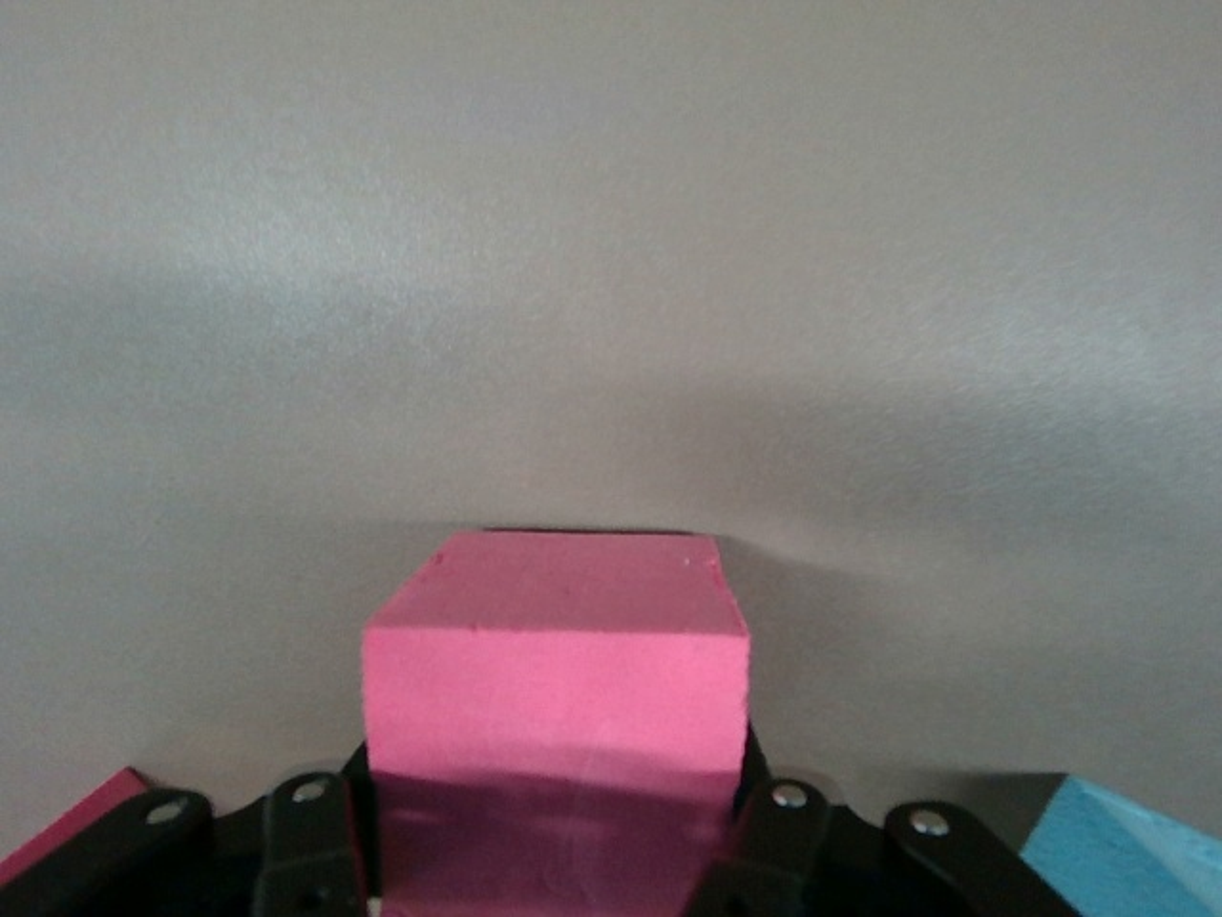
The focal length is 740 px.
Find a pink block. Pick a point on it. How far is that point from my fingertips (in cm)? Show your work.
Where the fingertips would meet: at (570, 746), depth ≈ 16.4 cm
Pink block: at (558, 677), depth ≈ 11.4 cm
Forward = object depth - fingertip depth = 11.4 - 16.4 = -5.0 cm
Right of the fingertips ≈ 0.1 cm
Down from the fingertips ≈ -3.0 cm
Straight-line distance = √(forward² + right² + down²) = √((-5.0)² + 0.1² + (-3.0)²) = 5.8 cm
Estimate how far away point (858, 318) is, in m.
0.166
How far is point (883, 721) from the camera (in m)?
0.180
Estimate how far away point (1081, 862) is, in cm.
16.2
